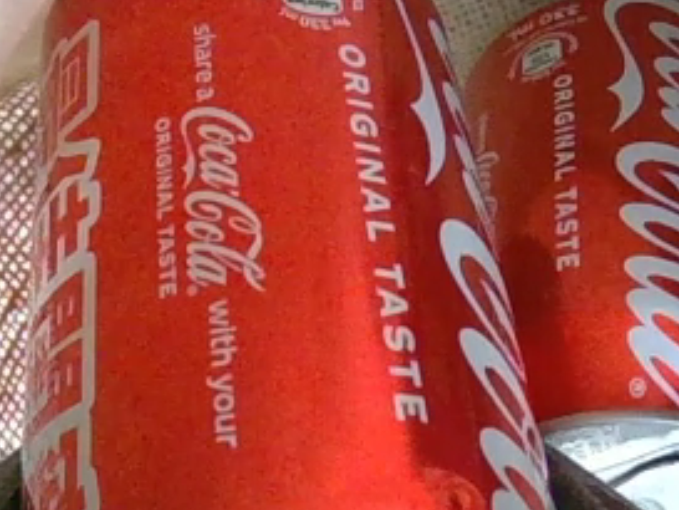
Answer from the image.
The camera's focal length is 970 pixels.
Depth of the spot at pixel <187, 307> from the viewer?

The depth is 0.102 meters.

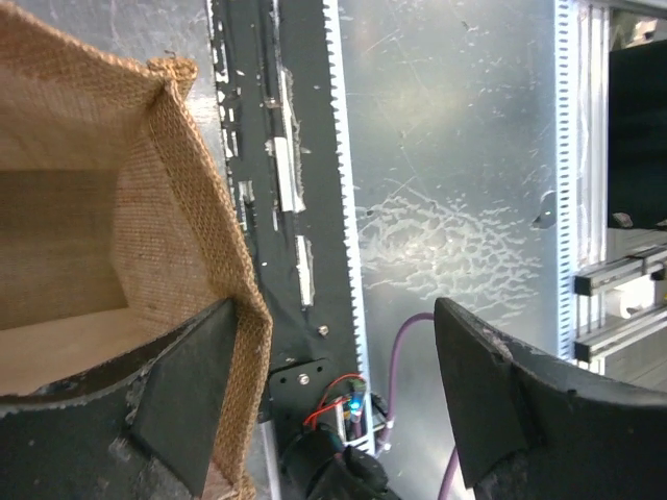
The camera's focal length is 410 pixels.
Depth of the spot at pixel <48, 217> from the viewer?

The depth is 0.304 meters.

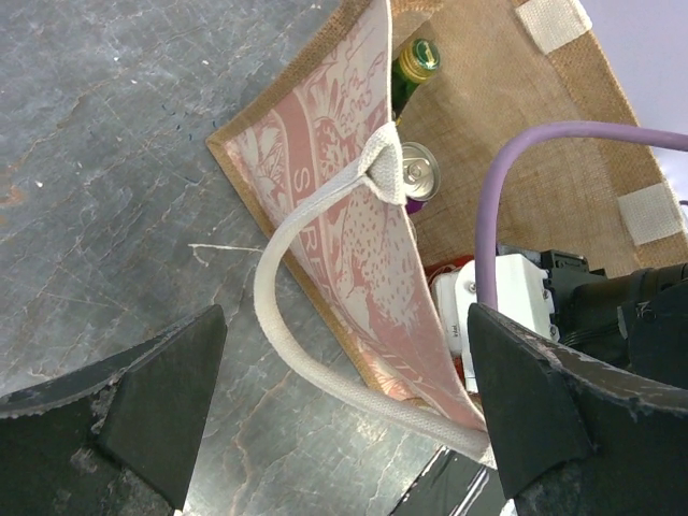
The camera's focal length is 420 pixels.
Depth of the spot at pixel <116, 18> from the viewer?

The depth is 0.381 meters.

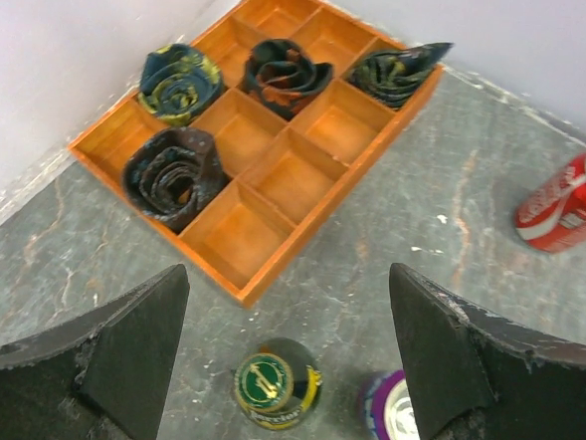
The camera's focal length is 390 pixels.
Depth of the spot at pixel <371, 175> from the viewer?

The depth is 0.443 meters.

